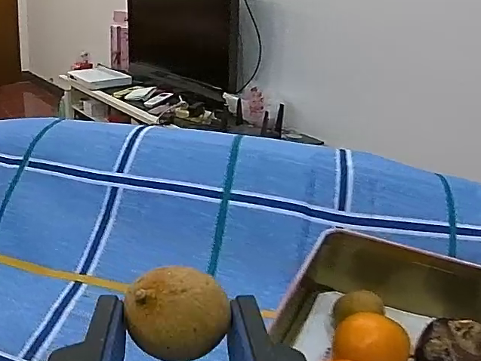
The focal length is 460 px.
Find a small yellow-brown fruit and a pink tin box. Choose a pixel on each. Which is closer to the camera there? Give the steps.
Small yellow-brown fruit: pixel (177, 312), depth ≈ 10.8 cm
Pink tin box: pixel (416, 282), depth ≈ 24.0 cm
Comparison: 10.8 < 24.0
Closer: small yellow-brown fruit
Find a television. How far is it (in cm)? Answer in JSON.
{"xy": [181, 19], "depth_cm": 186.9}
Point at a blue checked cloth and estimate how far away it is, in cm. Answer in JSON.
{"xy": [106, 203], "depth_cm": 32.3}
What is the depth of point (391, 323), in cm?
20.1
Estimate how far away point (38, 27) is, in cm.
385.1
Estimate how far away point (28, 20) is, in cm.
409.4
